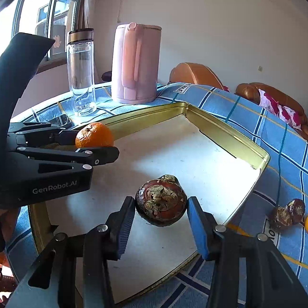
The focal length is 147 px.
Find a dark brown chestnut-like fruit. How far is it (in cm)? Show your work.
Position in the image: (160, 200)
Edges: (139, 214), (183, 189)
Span in pixels = sqrt((183 - 139)^2 + (214 - 189)^2) = 51 px
Actual span ≈ 4.1 cm
Distance from the camera = focal length * actual span / span in pixels = 147 * 4.1 / 51 = 11.8 cm
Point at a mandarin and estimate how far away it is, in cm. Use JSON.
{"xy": [94, 138], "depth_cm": 14.1}
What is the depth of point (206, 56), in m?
1.82
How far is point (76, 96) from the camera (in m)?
0.28
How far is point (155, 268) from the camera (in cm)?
10.4
